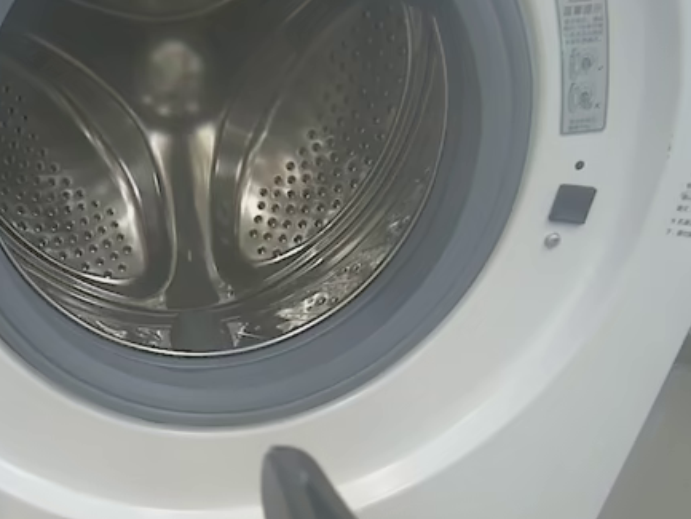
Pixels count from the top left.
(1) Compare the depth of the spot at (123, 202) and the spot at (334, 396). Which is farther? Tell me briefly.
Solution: The spot at (123, 202) is further away.
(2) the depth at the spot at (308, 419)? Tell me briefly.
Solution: The depth is 20.4 inches.
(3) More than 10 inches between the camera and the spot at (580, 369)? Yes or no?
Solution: yes
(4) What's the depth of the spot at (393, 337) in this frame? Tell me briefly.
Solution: Roughly 19.8 inches.
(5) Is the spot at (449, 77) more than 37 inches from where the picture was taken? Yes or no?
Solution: no
